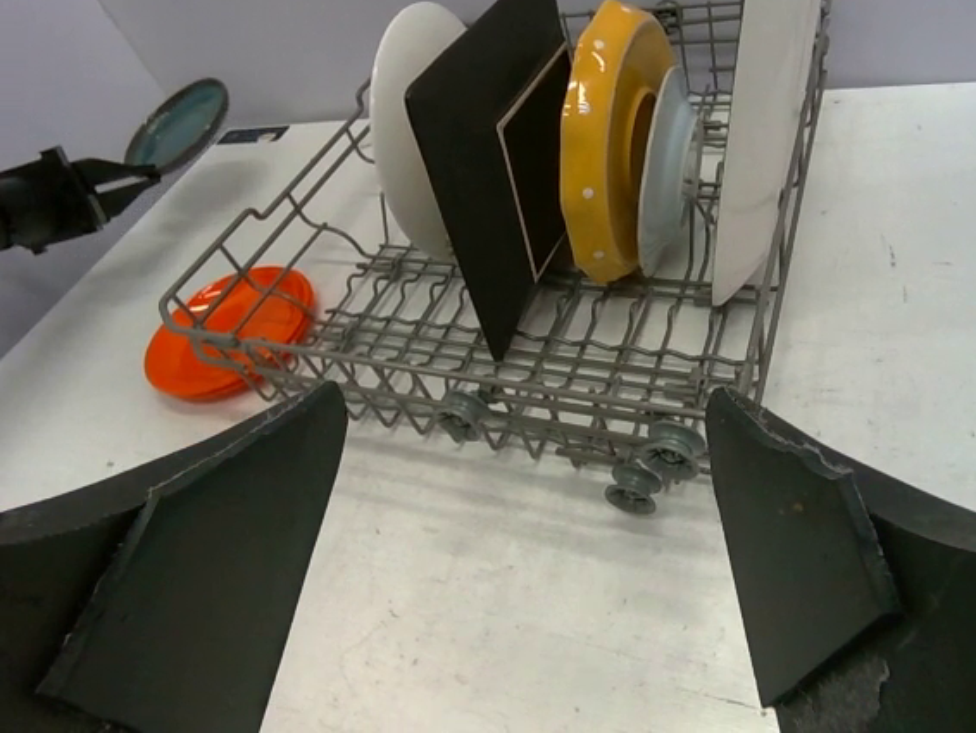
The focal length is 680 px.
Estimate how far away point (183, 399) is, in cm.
57.1
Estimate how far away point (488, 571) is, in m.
0.398
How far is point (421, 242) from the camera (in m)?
0.510
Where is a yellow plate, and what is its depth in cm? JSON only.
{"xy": [623, 52], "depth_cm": 40.6}
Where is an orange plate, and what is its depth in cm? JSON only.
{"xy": [178, 371], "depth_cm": 57.2}
